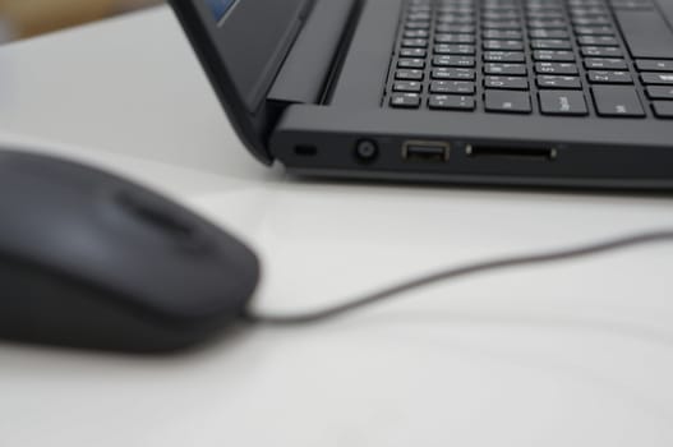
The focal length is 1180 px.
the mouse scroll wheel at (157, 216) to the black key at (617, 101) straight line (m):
0.146
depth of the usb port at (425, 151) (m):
0.330
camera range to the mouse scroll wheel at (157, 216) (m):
0.272
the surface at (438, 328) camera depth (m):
0.281
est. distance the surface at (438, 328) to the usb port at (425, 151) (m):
0.067
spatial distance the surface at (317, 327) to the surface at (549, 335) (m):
0.055
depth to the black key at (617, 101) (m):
0.343
